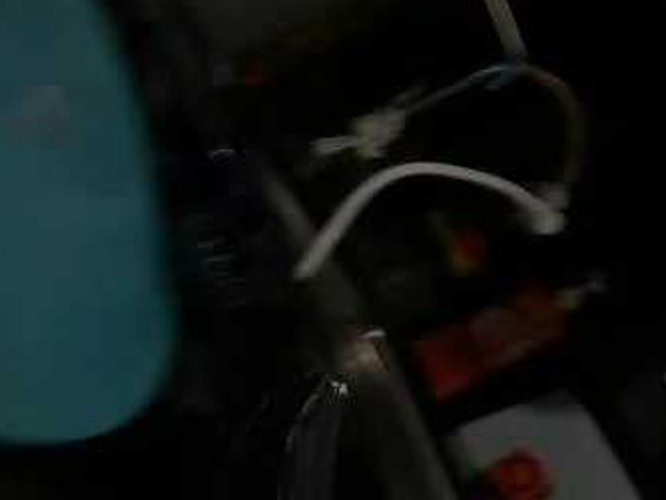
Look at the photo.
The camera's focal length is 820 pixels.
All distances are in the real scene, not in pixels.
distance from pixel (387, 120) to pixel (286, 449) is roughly 748 mm
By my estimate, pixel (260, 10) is 636 mm from the camera.
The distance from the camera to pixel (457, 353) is 1062 mm.
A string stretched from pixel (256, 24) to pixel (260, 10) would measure 13 mm.
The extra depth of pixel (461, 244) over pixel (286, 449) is 946 mm.
